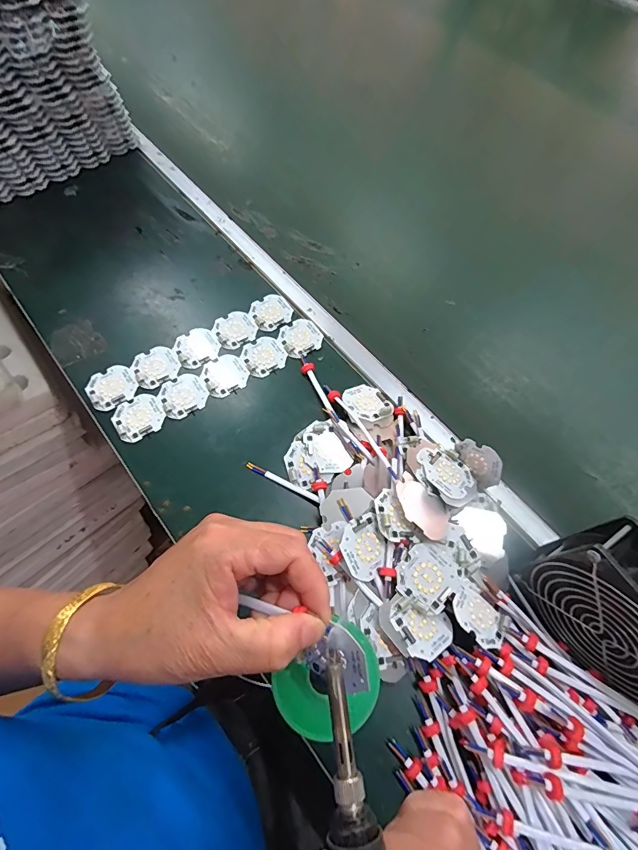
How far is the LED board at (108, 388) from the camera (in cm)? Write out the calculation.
Endpoints: (88, 398), (134, 375)
True size ≈ 5.3 cm
Apparent size = √((134 - 88)² + (398 - 375)²) = 51 px
Focal length ≈ 410 px
Depth = focal length · true size / apparent size = 410 · 5.3 / 51 = 42.6 cm
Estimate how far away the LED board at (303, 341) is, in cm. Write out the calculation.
Endpoints: (283, 348), (318, 328)
True size ≈ 4.5 cm
Apparent size = √((318 - 283)² + (348 - 328)²) = 40 px
Depth = focal length · true size / apparent size = 410 · 4.5 / 40 = 46.1 cm
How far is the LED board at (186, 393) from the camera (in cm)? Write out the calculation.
Endpoints: (162, 407), (205, 384)
True size ≈ 5.0 cm
Apparent size = √((205 - 162)² + (407 - 384)²) = 49 px
Depth = focal length · true size / apparent size = 410 · 5.0 / 49 = 41.8 cm
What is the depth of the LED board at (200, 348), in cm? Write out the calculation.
Endpoints: (178, 359), (217, 339)
True size ≈ 4.8 cm
Apparent size = √((217 - 178)² + (359 - 339)²) = 44 px
Depth = focal length · true size / apparent size = 410 · 4.8 / 44 = 44.7 cm
